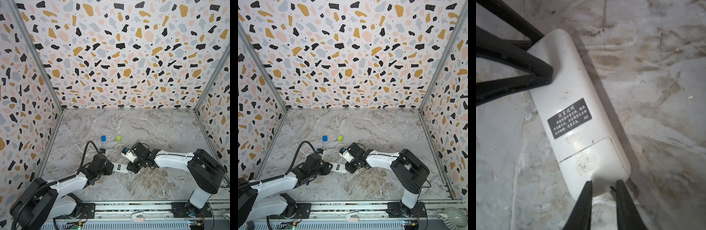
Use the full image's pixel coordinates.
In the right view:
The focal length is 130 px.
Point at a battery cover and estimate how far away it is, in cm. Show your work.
Location: (592, 157)
Endpoints: (566, 183), (619, 158)
Span in pixels = sqrt((619 - 566)**2 + (183 - 158)**2) = 59 px
True span ~ 4.6 cm
Distance = focal length * true span / span in pixels = 130 * 4.6 / 59 = 10.1 cm
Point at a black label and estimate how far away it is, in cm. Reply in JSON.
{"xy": [569, 118], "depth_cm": 10.3}
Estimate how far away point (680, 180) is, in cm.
9.7
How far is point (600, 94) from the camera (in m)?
0.12
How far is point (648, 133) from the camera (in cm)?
10.4
